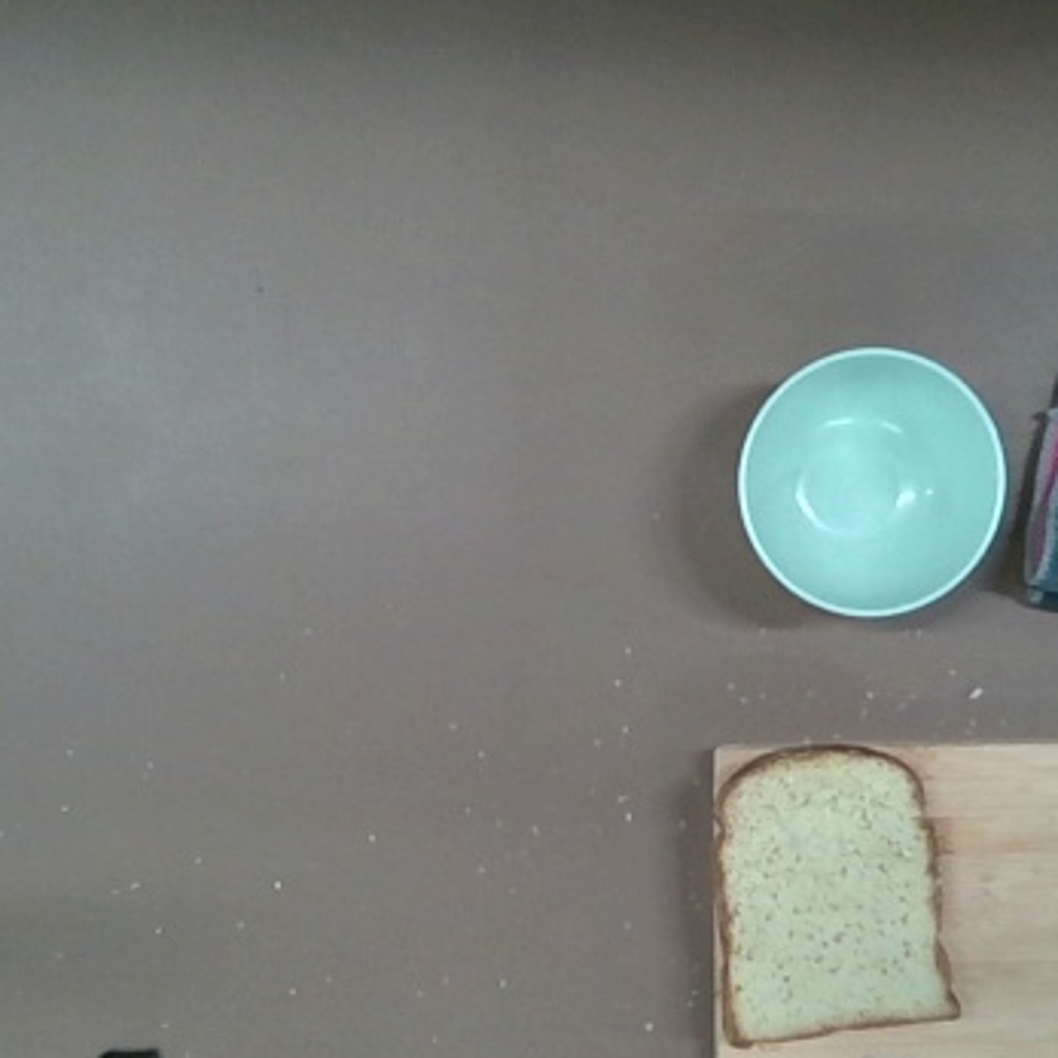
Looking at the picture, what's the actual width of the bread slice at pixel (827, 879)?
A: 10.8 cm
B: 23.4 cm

A

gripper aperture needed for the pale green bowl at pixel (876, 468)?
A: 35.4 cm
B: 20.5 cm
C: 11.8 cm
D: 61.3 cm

C

